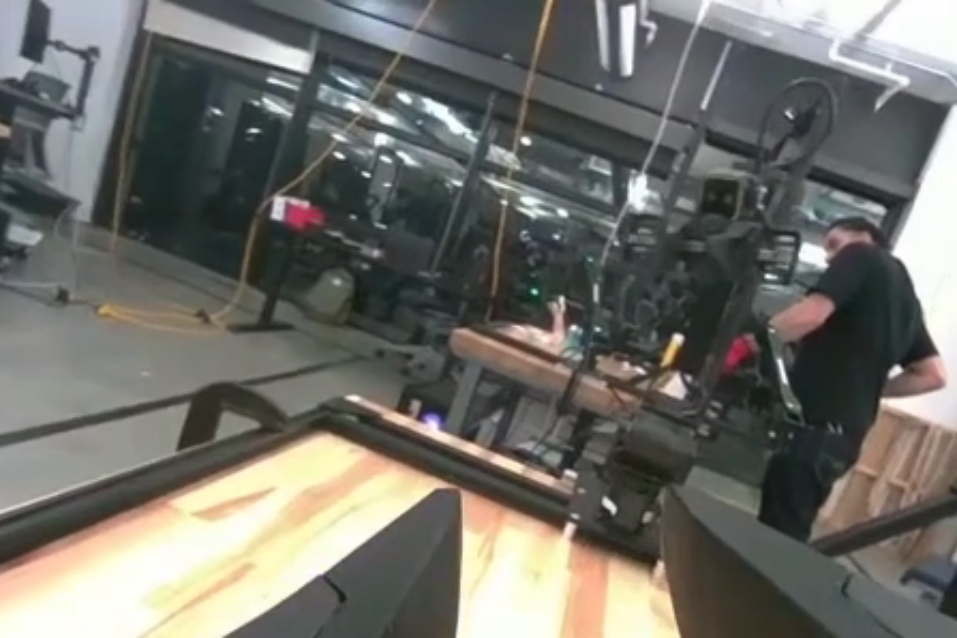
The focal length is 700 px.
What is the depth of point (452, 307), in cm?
483.7
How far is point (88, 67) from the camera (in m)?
4.371
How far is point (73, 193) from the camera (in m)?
4.805
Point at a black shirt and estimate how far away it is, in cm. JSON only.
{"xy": [872, 339], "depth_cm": 214.4}
